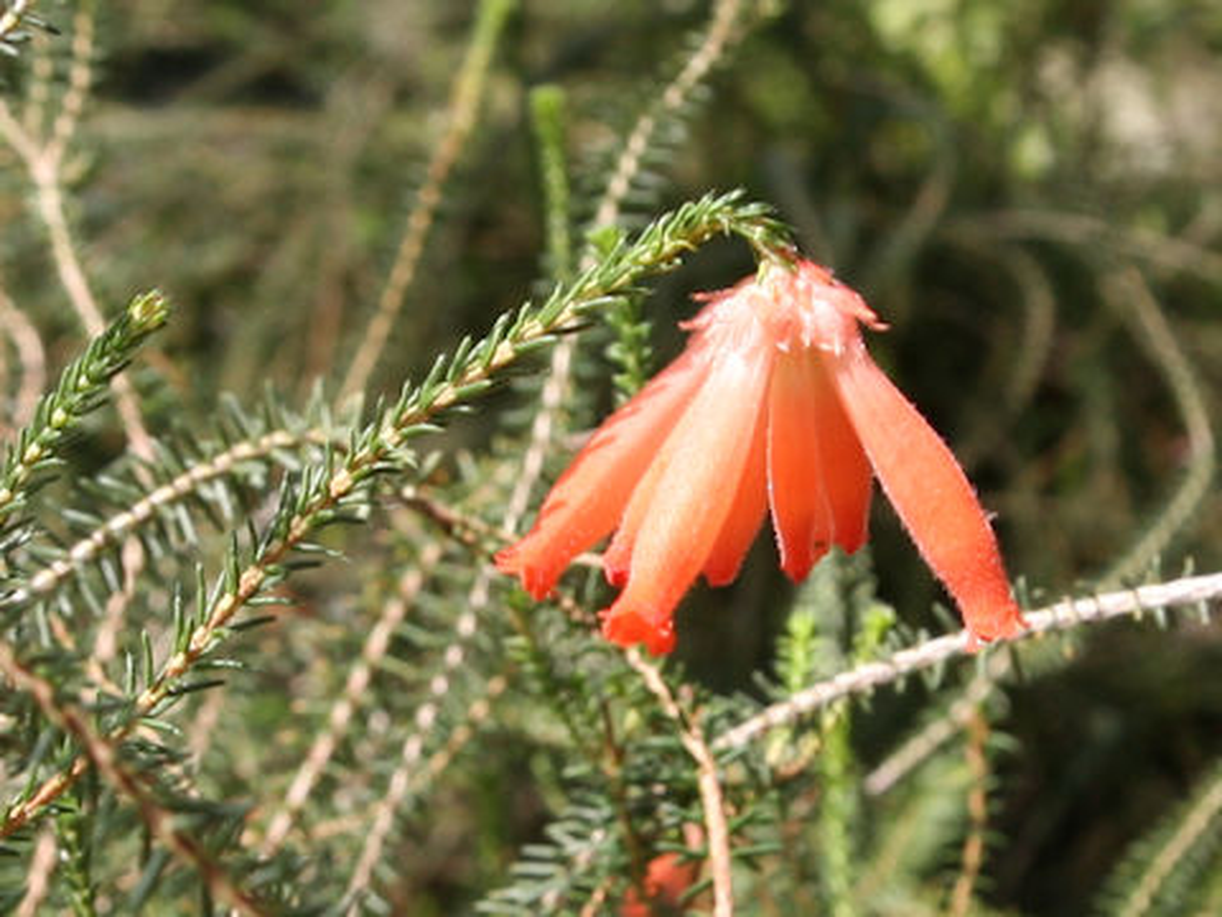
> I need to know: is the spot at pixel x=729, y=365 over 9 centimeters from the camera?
yep
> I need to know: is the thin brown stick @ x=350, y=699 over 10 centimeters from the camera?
yep
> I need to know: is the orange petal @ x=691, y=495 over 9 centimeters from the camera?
yep
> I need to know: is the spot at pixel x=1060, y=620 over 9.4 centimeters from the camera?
yep
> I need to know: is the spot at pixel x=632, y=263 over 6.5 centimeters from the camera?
yep
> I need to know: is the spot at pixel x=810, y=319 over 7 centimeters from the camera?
yep
